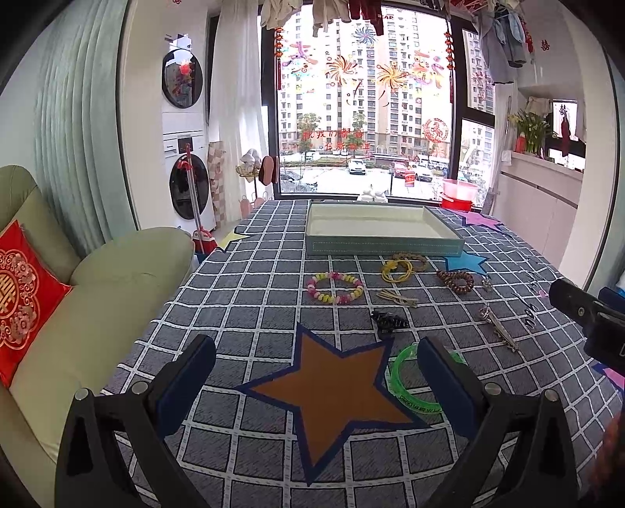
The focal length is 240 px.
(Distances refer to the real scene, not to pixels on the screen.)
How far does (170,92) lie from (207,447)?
71.70 inches

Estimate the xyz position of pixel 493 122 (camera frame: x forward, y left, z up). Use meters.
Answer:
(1.591, -1.803, 1.454)

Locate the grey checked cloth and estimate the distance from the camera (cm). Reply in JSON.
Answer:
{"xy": [254, 305], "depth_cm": 28.9}

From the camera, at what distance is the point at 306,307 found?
28.5 centimetres

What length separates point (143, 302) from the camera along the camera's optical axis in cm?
44.2

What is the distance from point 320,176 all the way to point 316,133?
1.406 ft

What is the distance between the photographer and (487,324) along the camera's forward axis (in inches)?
9.53

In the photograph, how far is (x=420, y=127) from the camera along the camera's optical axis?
1.84 meters

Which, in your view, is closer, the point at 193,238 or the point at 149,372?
the point at 149,372

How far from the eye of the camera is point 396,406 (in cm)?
17.0

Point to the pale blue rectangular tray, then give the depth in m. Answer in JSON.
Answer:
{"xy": [385, 246], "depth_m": 0.389}

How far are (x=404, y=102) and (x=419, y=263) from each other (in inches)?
84.30

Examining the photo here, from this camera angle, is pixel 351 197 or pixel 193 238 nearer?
pixel 193 238

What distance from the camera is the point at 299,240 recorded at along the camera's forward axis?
45.9cm

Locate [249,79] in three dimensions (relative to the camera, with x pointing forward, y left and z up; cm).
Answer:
(162.7, 59.6, 169.2)

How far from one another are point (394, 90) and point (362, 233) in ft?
6.83

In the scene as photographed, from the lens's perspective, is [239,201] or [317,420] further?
[239,201]

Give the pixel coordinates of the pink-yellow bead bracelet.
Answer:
(335,288)

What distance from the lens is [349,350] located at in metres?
0.23

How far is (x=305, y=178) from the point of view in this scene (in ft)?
7.43
